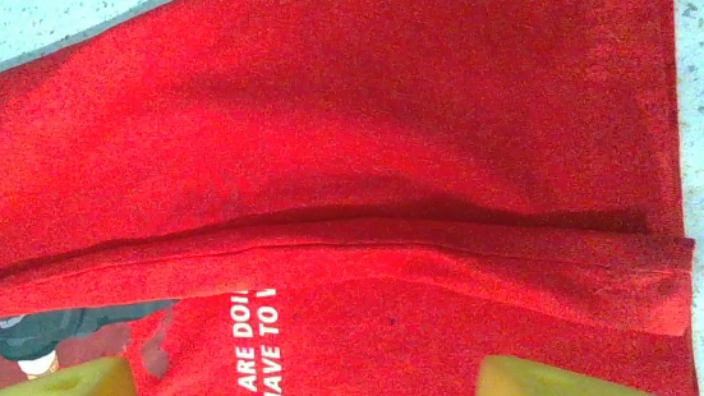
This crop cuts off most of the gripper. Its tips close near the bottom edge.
Operator: Question for the scene: gripper goes 0.2 m ahead in its facing direction — is the red t-shirt at pixel (x=397, y=115) still beyond it?
Robot: Nope
Operator: What's the horizontal offset of the red t-shirt at pixel (x=397, y=115) from the tool tip in this view (metres)? Positive means right.
Robot: 0.034
Operator: Teleop check: in the wrist view, should I jog up or down to line up with the red t-shirt at pixel (x=397, y=115), and how far (metres)? Use signs: + is down.
Robot: -0.020
